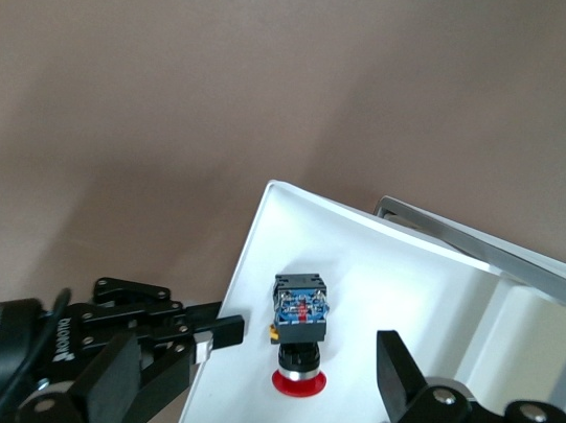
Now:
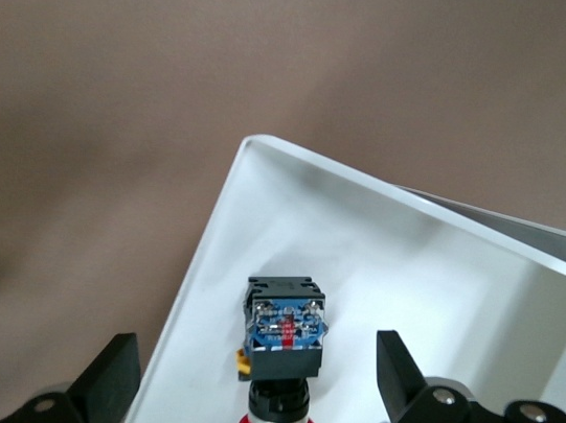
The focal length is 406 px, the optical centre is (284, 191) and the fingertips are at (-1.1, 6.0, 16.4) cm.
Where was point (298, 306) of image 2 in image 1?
[308, 294]
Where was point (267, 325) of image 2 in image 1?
[288, 307]
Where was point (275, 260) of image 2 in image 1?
[293, 262]
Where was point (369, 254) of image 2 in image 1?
[361, 258]
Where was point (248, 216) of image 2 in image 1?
[274, 234]
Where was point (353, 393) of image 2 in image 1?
[351, 355]
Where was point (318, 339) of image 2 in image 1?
[323, 316]
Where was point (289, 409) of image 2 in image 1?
[305, 363]
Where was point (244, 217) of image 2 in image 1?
[271, 235]
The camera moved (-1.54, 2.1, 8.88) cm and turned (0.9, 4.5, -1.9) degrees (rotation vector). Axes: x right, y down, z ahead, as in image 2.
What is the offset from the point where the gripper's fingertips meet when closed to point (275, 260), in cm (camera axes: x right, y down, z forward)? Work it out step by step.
In image 1: (293, 262)
Lens distortion: small
With the camera's turn undone = (293, 262) rotated by (-0.9, -4.5, 1.9) degrees = (259, 268)
Shift in x = 259 - 275 = -16 px
Pixels from centre = 259 - 284 = -25 px
Depth = (focal length * move right - pixels from centre * move ahead) / shift = (406 * (-1.54) - (-25) * 8.88) / (-16) = (-625.24 - (-222)) / (-16) = -403.24 / (-16) = 25.2 cm
Right of the camera = (x - centre x) * depth / focal length = (275 - 284) * 25.2 / 406 = -0.6 cm
Down from the camera = (y - centre y) * depth / focal length = (260 - 191) * 25.2 / 406 = 4.3 cm
Offset = (right, down, depth) - fingertips = (-0.6, 4.3, 25.2) - (-1.1, 6.0, 16.4) = (0.5, -1.7, 8.8) cm
Would closing now pinch that exact spot? no
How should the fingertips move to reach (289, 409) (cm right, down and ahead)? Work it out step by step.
In image 1: (305, 363)
Lens distortion: small
With the camera's turn undone = (305, 363) rotated by (-0.9, -4.5, 1.9) degrees = (267, 371)
Shift in y = 371 - 409 = -38 px
Pixels from centre = 371 - 191 = 180 px
Depth = (focal length * move down - pixels from centre * move ahead) / shift = (406 * 2.1 - 180 * 8.88) / (-38) = (852.6 - 1598.4) / (-38) = -745.8 / (-38) = 19.6 cm
Right of the camera = (x - centre x) * depth / focal length = (289 - 284) * 19.6 / 406 = 0.2 cm
Down from the camera = (y - centre y) * depth / focal length = (409 - 191) * 19.6 / 406 = 10.5 cm
Offset = (right, down, depth) - fingertips = (0.2, 10.5, 19.6) - (-1.1, 6.0, 16.4) = (1.3, 4.5, 3.2) cm
Would closing now pinch that exact spot? no
